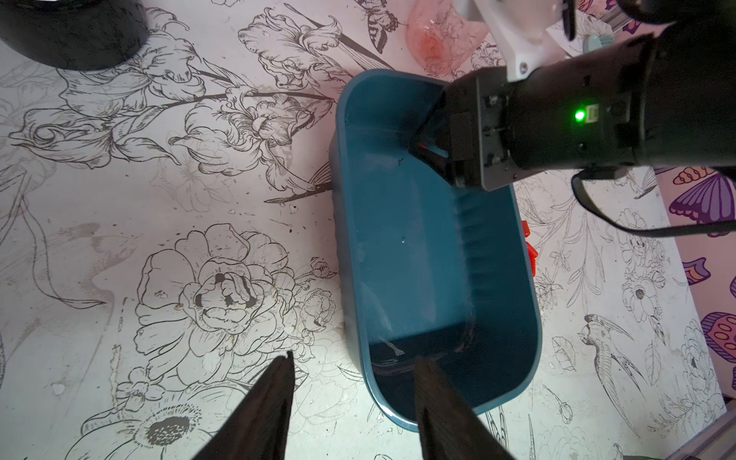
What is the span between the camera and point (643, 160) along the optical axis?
0.10 metres

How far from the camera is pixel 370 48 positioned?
0.28 m

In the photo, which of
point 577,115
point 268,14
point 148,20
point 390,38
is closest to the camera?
point 577,115

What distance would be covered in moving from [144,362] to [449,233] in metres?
0.27

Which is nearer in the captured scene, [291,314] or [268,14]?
[291,314]

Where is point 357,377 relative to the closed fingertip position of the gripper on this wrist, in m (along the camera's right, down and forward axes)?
(0.002, 0.067, 0.119)

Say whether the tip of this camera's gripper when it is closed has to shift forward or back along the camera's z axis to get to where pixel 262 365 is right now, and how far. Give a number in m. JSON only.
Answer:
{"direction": "forward", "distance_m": 0.095}

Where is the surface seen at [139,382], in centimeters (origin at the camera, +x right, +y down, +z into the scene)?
(-13.6, 9.3, 16.3)

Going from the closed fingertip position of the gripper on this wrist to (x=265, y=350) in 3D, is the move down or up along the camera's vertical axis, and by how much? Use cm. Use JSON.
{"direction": "down", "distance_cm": 3.6}

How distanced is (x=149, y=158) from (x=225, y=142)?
5.3 cm

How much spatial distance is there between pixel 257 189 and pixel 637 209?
0.60 m

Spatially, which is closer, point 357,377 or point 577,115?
point 577,115

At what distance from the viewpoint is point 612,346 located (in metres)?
0.35

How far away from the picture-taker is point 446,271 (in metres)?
0.26

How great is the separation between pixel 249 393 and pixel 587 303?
43.5cm

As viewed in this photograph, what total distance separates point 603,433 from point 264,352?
41.0cm

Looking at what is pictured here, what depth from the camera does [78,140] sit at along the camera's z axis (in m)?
0.17

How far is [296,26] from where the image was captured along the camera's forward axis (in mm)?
254

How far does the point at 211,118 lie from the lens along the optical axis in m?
0.21

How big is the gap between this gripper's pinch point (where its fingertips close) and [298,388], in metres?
0.13

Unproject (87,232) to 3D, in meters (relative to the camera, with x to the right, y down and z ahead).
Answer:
(-0.173, 0.004, 0.167)

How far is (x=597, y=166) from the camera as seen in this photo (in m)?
0.12

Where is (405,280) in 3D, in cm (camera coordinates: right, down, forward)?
(4.8, 4.8, 24.4)

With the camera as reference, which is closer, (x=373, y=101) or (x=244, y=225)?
(x=244, y=225)

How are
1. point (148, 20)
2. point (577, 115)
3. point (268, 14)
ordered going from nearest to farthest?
point (577, 115), point (148, 20), point (268, 14)

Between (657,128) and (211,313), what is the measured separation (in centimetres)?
25.1

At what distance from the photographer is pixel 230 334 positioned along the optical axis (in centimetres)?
18.6
